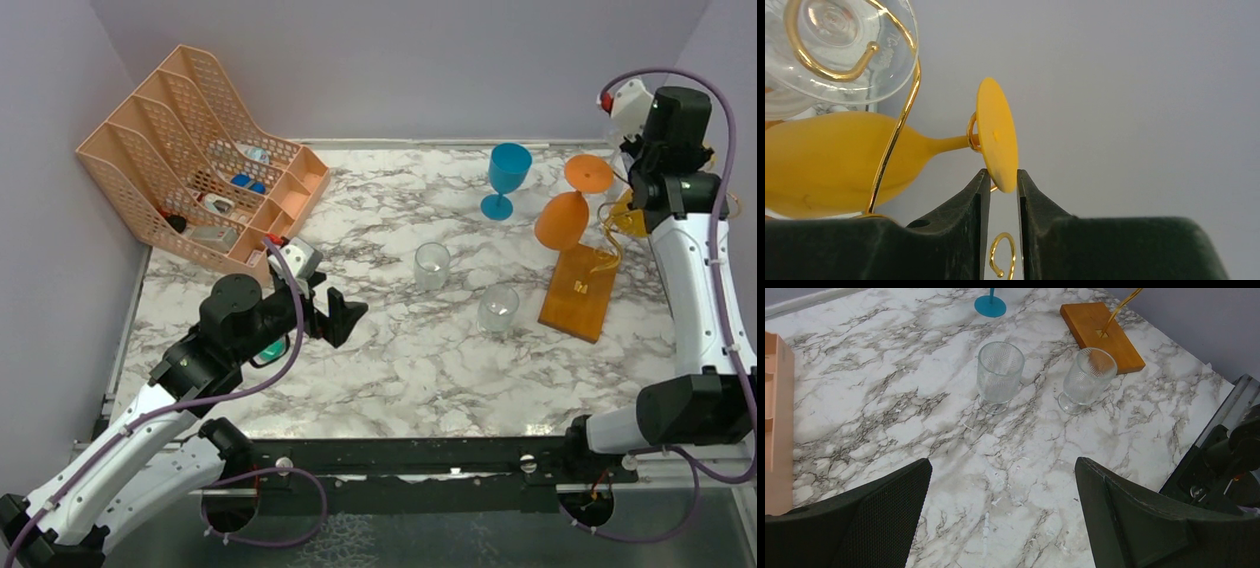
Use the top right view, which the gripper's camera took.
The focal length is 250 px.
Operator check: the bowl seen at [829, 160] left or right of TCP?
For the bowl seen at [829, 160], it's left.
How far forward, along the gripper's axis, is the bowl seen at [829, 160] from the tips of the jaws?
13mm more.
